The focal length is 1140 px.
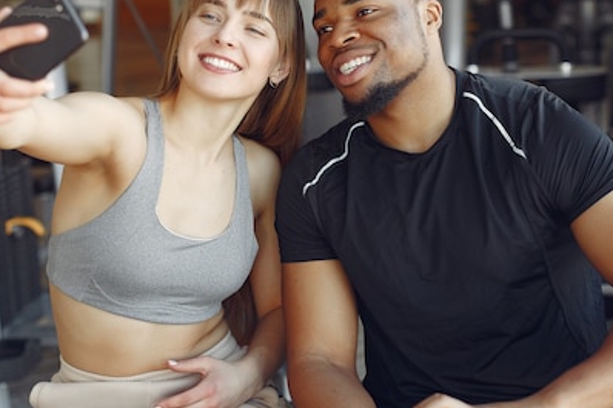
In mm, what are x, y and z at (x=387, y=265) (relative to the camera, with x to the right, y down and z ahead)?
(107, 81, 1510)

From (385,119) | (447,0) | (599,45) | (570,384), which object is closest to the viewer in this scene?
(570,384)

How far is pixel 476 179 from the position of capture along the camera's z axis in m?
1.50

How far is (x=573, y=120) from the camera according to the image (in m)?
1.48

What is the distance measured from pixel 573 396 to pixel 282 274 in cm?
47

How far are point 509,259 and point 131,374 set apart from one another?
20.8 inches

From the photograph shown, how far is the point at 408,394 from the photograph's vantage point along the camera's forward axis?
155 cm

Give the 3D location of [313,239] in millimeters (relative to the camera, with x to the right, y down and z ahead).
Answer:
(9, 49, 1572)

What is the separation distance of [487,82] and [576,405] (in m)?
0.49

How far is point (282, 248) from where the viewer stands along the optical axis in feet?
5.22

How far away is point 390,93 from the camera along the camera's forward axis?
1.51 m

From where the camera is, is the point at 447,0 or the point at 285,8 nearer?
the point at 285,8

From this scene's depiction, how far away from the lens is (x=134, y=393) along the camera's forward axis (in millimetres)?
1522

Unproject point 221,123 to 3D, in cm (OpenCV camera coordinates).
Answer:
(-12, -11, 156)

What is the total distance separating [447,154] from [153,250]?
409 mm

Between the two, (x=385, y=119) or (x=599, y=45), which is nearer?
(x=385, y=119)

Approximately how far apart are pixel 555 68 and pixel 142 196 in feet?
10.8

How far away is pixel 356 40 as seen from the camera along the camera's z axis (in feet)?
4.97

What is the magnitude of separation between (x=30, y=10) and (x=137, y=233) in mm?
416

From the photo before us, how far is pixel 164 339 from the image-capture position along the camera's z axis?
5.07ft

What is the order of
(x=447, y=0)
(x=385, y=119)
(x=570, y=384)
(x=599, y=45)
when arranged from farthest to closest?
(x=599, y=45), (x=447, y=0), (x=385, y=119), (x=570, y=384)

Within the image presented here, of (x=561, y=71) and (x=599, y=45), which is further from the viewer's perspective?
(x=599, y=45)

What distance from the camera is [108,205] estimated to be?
1469mm
